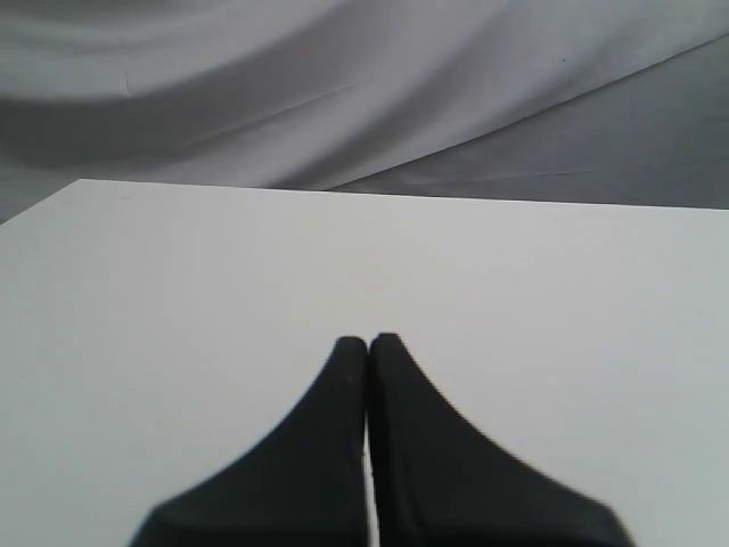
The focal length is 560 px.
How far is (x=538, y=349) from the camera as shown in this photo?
42.9 cm

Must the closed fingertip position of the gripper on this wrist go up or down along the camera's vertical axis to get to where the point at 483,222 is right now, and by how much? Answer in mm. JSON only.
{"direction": "up", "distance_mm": 60}

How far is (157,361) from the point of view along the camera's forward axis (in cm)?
44.3

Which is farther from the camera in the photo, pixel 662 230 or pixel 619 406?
pixel 662 230

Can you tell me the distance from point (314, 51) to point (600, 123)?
58.0 cm

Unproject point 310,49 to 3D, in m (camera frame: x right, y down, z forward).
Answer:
(-0.097, -0.371, 1.053)

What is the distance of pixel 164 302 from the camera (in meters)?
0.516

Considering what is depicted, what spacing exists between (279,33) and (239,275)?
2.135ft

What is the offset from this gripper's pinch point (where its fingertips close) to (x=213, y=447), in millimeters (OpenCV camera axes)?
(-98, 97, 246)

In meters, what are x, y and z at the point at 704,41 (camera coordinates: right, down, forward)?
(0.629, -0.380, 1.042)

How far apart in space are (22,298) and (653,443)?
1.750 feet

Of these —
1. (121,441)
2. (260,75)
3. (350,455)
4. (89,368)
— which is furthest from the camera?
(260,75)

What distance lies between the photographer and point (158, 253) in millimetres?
596

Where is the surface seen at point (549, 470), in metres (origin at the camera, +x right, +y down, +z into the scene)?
(0.111, 0.131, 0.335)

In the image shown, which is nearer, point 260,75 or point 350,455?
point 350,455

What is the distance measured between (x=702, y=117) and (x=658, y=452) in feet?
3.203

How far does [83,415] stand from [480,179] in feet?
3.092

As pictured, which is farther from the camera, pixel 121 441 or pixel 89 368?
pixel 89 368

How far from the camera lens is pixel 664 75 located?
1.073 m

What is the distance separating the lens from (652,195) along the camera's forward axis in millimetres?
1177

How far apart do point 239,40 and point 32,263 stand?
634 mm

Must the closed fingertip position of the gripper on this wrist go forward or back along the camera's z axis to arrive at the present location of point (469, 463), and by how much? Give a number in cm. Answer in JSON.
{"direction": "back", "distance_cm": 5.1}

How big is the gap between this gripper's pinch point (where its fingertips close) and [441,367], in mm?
309

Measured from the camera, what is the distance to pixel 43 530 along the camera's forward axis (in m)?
0.318

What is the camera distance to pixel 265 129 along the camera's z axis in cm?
115.4

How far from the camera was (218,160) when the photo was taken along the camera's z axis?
3.977 feet

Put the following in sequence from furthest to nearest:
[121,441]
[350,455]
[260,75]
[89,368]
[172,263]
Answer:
[260,75], [172,263], [89,368], [121,441], [350,455]
